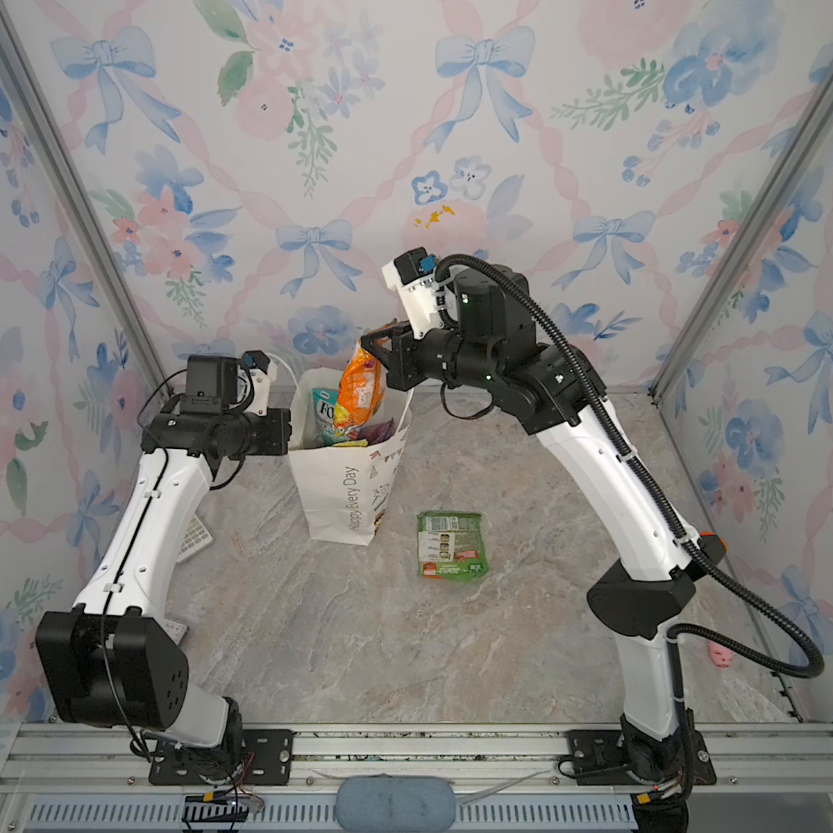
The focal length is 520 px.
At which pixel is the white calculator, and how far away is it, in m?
(197, 537), 0.971 m
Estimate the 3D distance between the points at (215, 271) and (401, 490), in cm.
57.4
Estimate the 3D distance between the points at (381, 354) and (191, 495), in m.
0.278
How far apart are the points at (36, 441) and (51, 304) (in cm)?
23.4
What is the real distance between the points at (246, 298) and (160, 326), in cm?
21.1
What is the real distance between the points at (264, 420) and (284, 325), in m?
0.476
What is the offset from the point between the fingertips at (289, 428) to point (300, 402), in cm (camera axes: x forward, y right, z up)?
5.1, 1.0, 4.6
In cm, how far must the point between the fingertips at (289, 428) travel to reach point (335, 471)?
10.1
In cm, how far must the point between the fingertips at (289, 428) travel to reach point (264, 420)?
10.5
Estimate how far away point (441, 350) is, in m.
0.564
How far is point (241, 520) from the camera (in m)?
1.009
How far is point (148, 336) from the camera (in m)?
1.146
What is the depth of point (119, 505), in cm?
108.2
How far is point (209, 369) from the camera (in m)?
0.610
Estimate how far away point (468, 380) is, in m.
0.562
